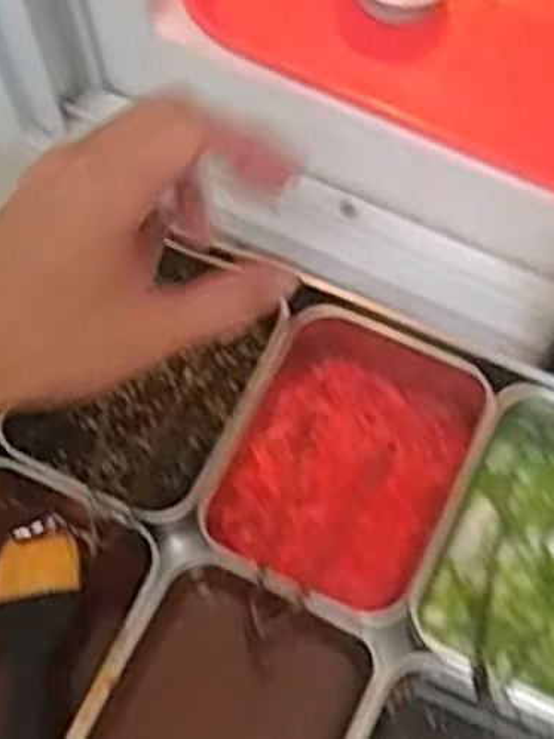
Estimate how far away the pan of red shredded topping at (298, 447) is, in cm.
53.0
